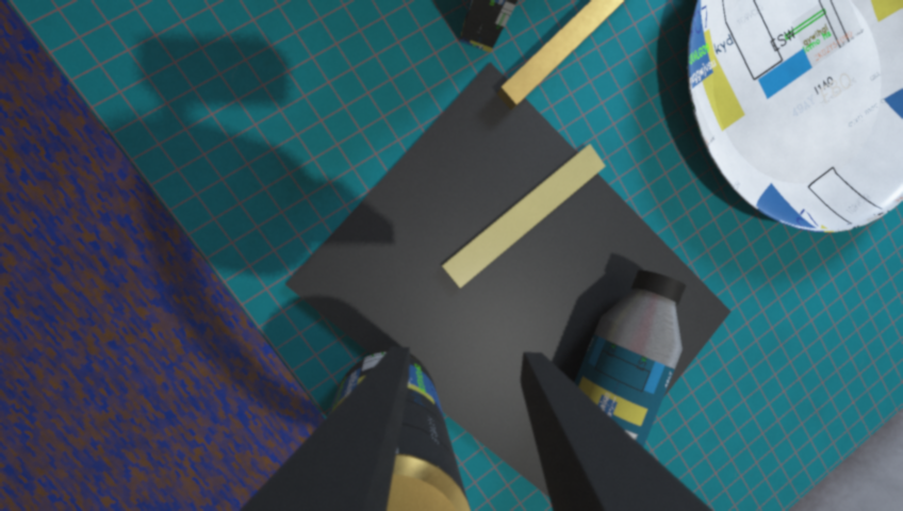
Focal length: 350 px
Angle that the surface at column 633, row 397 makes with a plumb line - 72 deg
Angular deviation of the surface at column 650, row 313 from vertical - 47 deg
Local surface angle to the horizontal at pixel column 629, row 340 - 47 deg
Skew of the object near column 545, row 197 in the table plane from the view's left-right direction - 39 deg
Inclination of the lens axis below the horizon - 80 deg
